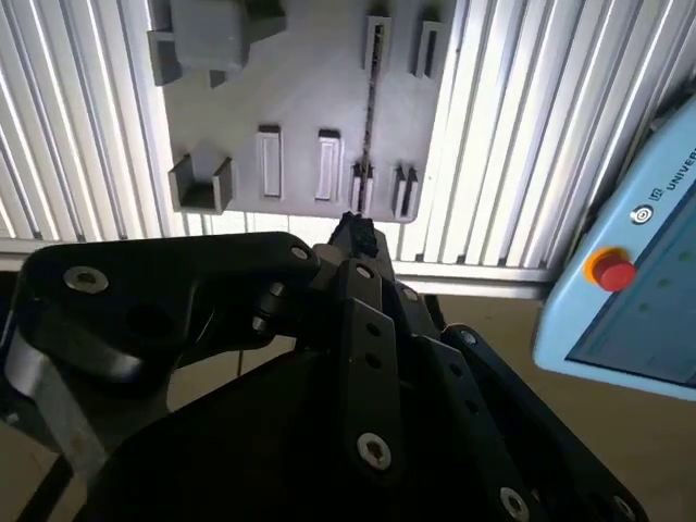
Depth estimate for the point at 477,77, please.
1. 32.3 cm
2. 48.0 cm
1. 32.3 cm
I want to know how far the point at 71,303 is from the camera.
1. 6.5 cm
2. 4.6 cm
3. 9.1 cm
1. 6.5 cm
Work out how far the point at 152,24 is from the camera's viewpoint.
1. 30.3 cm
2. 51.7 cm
1. 30.3 cm
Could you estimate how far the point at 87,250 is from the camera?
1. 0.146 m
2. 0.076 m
2. 0.076 m
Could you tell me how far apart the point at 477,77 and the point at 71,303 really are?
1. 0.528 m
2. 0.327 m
2. 0.327 m
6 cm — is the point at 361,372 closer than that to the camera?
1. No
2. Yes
1. No
